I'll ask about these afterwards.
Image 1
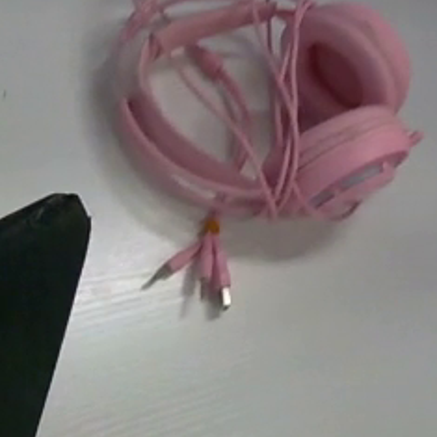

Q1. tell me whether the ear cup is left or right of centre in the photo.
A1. right

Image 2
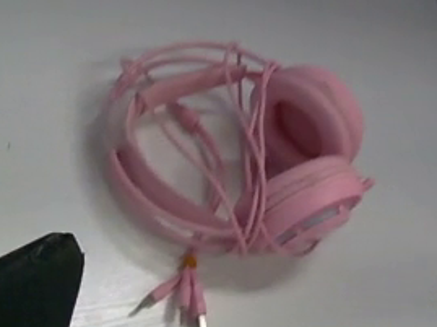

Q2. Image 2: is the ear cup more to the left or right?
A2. right

